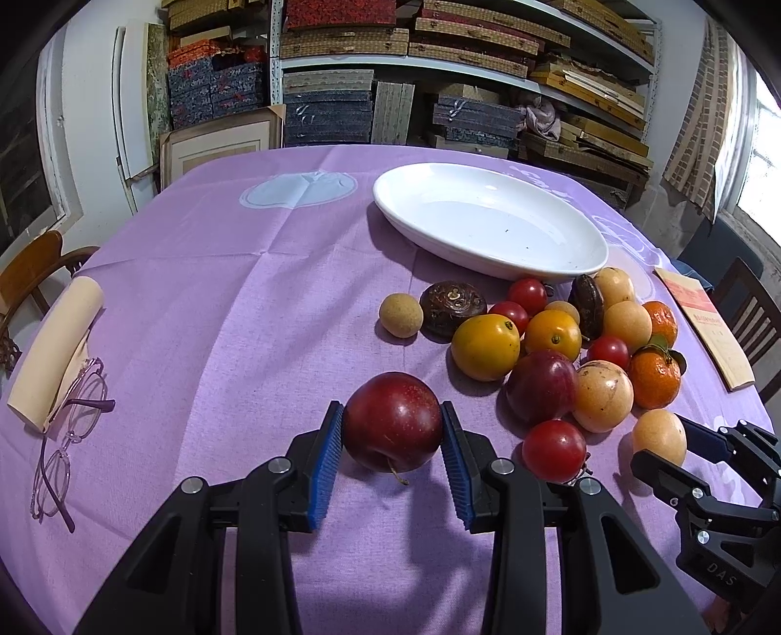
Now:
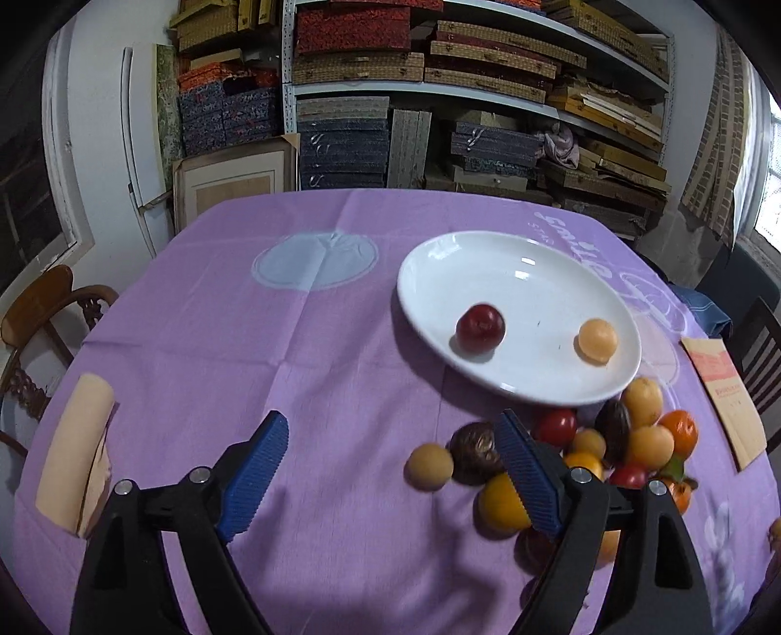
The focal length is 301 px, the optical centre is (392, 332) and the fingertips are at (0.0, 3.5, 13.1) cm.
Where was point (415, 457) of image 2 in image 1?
[386, 301]
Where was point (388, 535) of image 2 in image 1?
[357, 382]
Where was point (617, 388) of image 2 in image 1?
[587, 269]
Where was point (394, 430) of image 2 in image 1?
[366, 294]
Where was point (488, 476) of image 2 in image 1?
[459, 321]
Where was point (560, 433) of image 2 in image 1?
[529, 298]
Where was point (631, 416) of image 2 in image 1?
[605, 296]
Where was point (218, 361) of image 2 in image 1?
[206, 258]
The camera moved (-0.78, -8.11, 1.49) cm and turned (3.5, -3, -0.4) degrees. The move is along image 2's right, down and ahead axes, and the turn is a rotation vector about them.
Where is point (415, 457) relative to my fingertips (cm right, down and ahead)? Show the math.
Same point in image 1: (386, 301)
Lens distortion: small
Without the rotation = (386, 301) rotated by (-3.5, 3, 0.4) degrees = (402, 319)
Parallax in y = 319 − 457 = -138 px
Pixels from centre = 319 − 332 = -13 px
Depth = (focal length × move down − pixels from centre × move ahead) ÷ parallax = (301 × (-8.11) − (-13) × 1.49) ÷ (-138) = (-2441.11 − (-19.37)) ÷ (-138) = -2421.74 ÷ (-138) = 17.5 cm
Right of the camera ≈ 1.4 cm
Down from the camera ≈ 7.7 cm
From the fingertips = (right, down, depth) − fingertips = (1.4, 7.7, 17.5) − (0.0, 3.5, 13.1) = (1.4, 4.2, 4.4) cm
Between the fingers? no
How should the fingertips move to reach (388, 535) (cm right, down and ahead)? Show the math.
Same point in image 1: (357, 382)
Lens distortion: too large to triangulate
Estimated depth ≈ 14.7 cm
Right of the camera ≈ -0.2 cm
Down from the camera ≈ 11.8 cm
From the fingertips = (right, down, depth) − fingertips = (-0.2, 11.8, 14.7) − (0.0, 3.5, 13.1) = (-0.2, 8.3, 1.6) cm
Between the fingers? no
